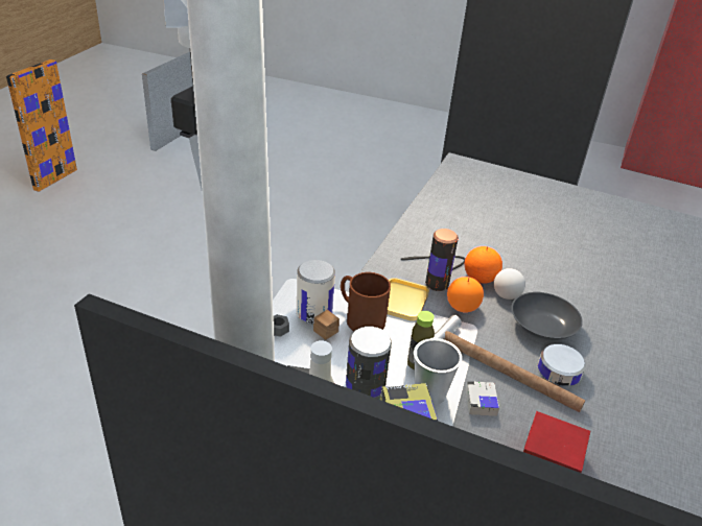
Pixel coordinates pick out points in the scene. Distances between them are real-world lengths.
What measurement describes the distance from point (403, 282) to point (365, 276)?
0.152 m

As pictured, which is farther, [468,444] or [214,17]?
[214,17]

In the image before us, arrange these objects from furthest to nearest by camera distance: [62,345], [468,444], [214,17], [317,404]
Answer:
1. [62,345]
2. [214,17]
3. [317,404]
4. [468,444]

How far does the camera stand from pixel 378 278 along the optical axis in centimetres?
132.6

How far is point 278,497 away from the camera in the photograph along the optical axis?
0.686 metres

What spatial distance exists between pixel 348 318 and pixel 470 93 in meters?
1.579

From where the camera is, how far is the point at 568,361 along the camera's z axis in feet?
4.078

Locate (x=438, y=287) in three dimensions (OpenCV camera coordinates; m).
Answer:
(0.188, 0.053, 1.437)

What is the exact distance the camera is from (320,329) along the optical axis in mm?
1299

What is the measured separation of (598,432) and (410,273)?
0.530m

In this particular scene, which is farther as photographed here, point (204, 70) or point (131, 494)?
point (131, 494)

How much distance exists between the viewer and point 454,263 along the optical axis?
5.046 ft

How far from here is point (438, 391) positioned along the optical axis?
45.44 inches

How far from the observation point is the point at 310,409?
59.0cm

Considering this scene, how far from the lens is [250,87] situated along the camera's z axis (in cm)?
68.9

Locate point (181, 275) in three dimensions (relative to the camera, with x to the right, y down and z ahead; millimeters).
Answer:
(-697, 50, 2783)

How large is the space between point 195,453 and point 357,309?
618 mm
